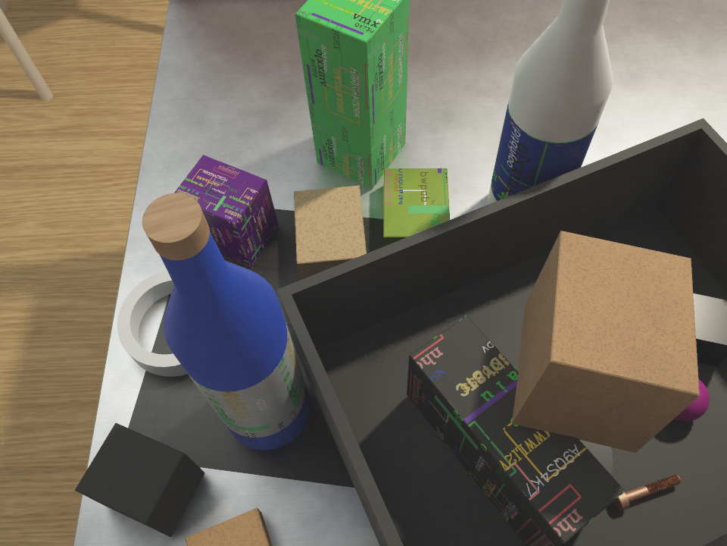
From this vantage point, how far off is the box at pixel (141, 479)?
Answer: Estimated at 50.6 cm.
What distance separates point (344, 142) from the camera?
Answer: Somewhere near 67.3 cm.
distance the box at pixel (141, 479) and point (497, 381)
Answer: Best guess: 27.7 cm.
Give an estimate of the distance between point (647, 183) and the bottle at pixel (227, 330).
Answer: roughly 43.5 cm
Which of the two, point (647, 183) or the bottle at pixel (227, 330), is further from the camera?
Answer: Probably point (647, 183).
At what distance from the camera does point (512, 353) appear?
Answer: Its depth is about 61.3 cm.
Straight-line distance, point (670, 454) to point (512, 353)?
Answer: Approximately 15.3 cm.
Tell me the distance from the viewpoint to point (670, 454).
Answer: Looks like 56.4 cm.
